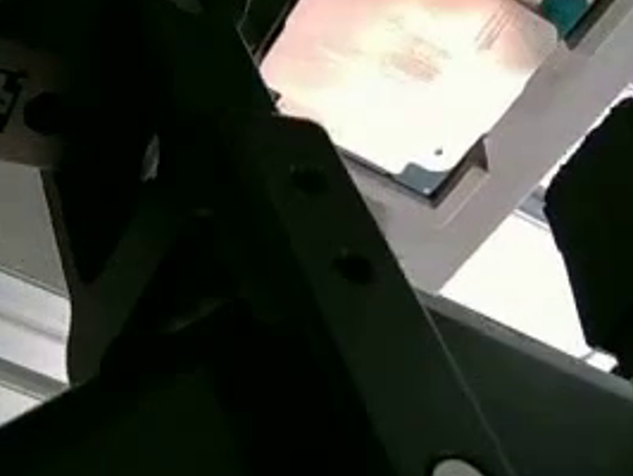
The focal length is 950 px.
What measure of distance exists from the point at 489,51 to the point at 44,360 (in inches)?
5.96

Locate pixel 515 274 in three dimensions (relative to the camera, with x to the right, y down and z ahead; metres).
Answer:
(0.047, 0.009, 0.227)

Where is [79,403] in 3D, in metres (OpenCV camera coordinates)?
(-0.017, 0.012, 0.070)

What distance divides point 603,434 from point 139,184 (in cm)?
5.4

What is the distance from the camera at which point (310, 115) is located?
0.568ft

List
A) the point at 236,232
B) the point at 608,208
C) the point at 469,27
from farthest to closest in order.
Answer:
the point at 469,27 > the point at 608,208 > the point at 236,232

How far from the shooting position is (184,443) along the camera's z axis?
0.070 meters

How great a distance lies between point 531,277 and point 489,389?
14.8cm

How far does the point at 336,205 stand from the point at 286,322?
0.013 meters

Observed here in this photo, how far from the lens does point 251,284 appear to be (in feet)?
0.271

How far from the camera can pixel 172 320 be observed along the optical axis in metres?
0.095

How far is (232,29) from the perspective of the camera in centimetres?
10.8

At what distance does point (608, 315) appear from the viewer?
0.425ft

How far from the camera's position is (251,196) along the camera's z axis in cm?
8.4

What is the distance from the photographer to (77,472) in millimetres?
65

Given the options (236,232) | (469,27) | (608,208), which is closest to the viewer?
(236,232)

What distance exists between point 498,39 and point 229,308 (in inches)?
3.78

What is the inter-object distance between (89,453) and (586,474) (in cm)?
4.0

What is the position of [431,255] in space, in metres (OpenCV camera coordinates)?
(0.026, 0.004, 0.214)

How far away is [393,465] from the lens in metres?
0.065

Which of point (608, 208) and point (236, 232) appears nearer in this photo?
point (236, 232)

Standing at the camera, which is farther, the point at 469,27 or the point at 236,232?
the point at 469,27
